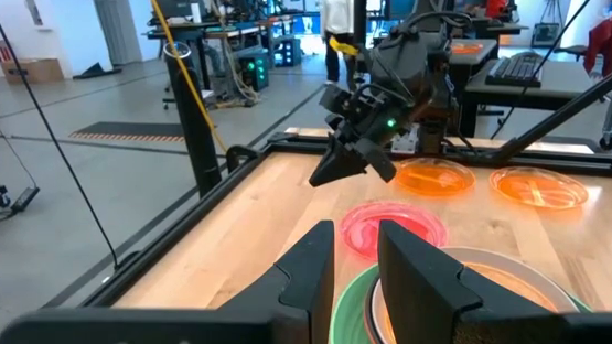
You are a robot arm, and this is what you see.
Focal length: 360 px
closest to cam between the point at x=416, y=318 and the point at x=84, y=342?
point at x=84, y=342

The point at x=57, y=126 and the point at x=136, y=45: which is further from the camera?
point at x=136, y=45

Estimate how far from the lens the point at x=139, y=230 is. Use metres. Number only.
2.2

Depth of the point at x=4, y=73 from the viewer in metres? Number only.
5.7

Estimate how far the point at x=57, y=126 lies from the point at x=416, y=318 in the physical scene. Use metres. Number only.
5.0

